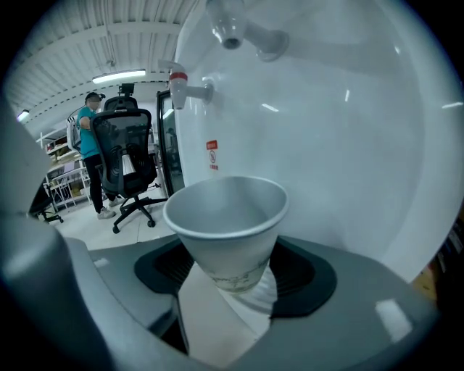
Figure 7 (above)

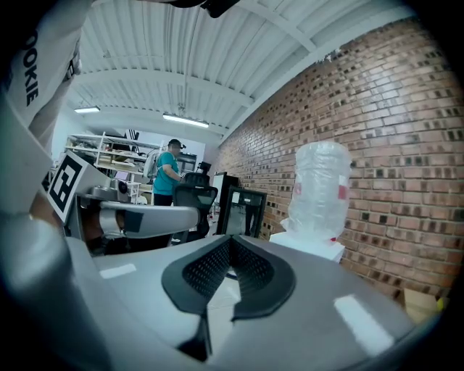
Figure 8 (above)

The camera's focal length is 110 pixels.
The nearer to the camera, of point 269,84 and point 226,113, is point 269,84.
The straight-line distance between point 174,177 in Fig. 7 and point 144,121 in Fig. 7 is 567 mm.
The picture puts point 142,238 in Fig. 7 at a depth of 643 mm.
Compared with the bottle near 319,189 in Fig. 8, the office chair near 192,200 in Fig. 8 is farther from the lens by 746 mm.
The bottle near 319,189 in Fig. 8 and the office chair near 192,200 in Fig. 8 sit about 1078 mm from each other.
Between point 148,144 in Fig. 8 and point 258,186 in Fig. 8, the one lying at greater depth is point 148,144 in Fig. 8.
